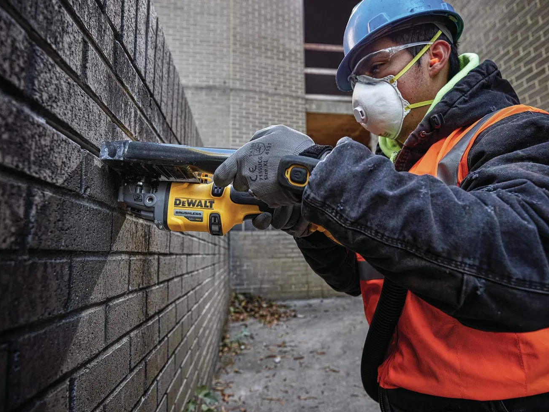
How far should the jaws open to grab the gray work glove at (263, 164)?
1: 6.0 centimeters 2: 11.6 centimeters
2

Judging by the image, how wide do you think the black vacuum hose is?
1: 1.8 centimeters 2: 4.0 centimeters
2

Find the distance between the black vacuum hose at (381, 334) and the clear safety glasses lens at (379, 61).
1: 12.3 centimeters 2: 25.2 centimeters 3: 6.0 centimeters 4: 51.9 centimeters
4

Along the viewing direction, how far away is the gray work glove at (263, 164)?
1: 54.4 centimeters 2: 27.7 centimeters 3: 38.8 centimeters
1

